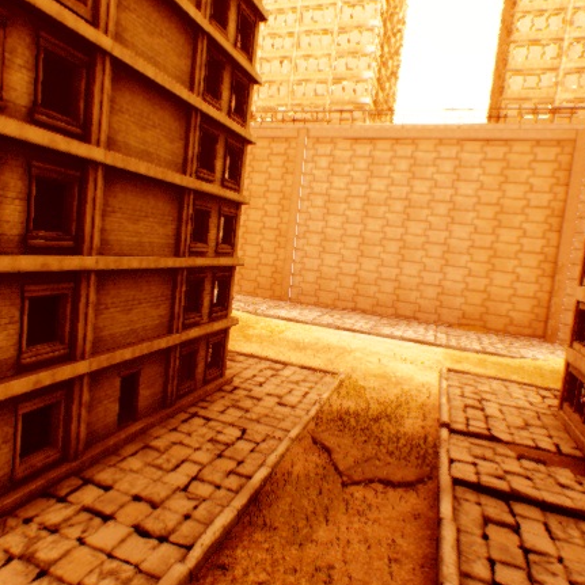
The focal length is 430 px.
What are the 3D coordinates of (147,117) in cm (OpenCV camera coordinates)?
(-493, -594, 1420)

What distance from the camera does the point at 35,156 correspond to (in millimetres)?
10470

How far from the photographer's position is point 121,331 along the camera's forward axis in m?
14.6

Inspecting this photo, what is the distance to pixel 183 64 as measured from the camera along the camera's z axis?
1568 cm

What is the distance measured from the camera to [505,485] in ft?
46.8

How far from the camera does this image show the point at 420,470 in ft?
50.3

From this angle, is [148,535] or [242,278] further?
[242,278]

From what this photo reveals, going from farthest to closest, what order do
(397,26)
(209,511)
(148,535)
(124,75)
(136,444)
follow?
(397,26) → (136,444) → (124,75) → (209,511) → (148,535)

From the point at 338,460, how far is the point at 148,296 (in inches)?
350

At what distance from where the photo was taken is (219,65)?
709 inches

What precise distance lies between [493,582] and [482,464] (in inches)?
239

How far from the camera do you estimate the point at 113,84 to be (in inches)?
494

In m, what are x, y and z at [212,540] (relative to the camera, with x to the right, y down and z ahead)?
(-1.98, 6.01, 10.70)

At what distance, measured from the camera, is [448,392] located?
78.3 feet

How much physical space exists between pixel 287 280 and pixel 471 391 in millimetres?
25694

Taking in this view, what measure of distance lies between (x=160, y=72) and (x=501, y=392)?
23361 millimetres

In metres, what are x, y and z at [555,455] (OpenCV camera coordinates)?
(10.19, 6.29, 17.78)

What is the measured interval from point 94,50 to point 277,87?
1911 inches

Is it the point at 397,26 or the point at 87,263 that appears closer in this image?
the point at 87,263

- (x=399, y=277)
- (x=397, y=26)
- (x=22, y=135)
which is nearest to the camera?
(x=22, y=135)

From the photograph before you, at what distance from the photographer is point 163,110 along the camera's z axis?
15.0 metres

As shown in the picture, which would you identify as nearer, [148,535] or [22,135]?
[22,135]

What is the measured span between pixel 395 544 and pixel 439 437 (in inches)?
289
